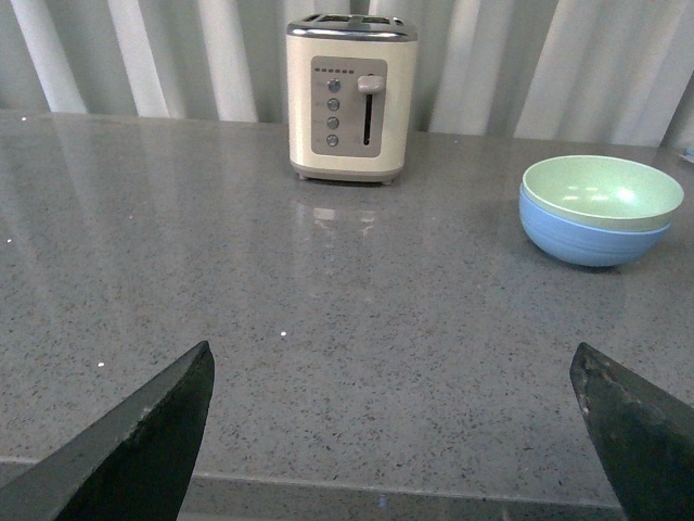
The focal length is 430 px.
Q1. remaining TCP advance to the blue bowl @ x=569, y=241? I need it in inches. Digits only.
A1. 10.5

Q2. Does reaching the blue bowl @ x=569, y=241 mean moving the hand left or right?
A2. right

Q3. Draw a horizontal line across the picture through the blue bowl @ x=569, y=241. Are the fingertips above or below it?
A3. below

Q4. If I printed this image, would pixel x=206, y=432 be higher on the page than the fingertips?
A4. no

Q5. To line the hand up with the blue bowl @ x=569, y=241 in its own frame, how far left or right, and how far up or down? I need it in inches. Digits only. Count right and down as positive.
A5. [7.5, 4.1]

